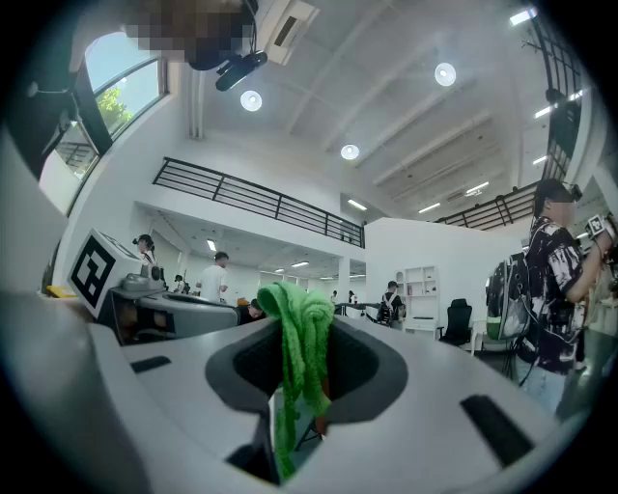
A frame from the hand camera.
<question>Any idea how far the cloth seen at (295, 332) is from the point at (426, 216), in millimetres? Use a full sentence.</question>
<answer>The distance of the cloth seen at (295, 332) from the point at (426, 216) is about 7493 mm.</answer>
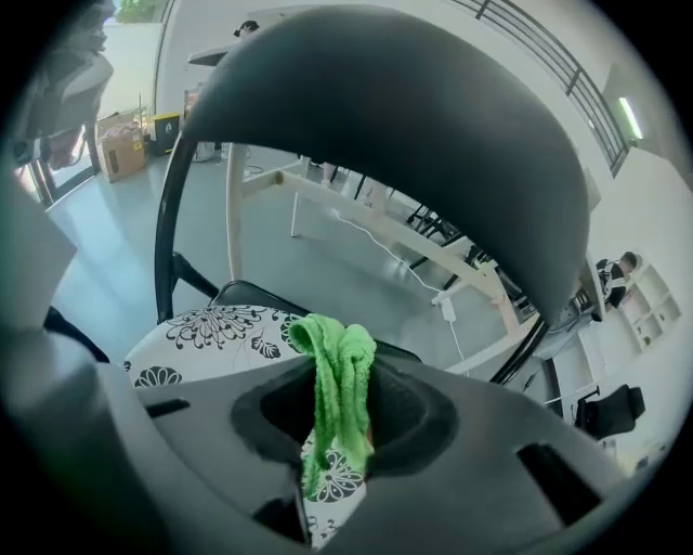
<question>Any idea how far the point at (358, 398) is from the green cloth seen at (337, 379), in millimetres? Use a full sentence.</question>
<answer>The distance of the point at (358, 398) from the green cloth seen at (337, 379) is about 18 mm.</answer>
